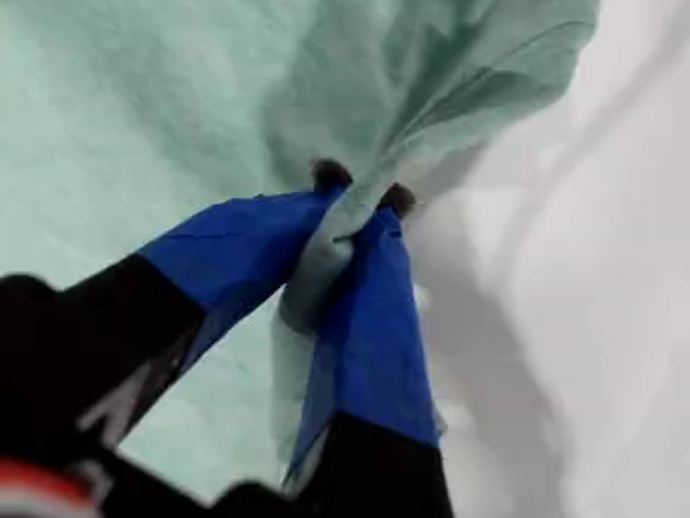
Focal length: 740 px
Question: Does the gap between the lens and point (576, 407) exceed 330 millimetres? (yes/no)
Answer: No

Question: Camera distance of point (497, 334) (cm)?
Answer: The depth is 26.5 centimetres.

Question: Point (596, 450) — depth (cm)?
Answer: 26.8 centimetres.

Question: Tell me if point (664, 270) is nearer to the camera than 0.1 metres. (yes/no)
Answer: No

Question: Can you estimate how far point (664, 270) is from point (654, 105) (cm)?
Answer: 5.2 centimetres

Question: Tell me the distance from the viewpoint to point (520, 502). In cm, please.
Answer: Its depth is about 28.2 centimetres.

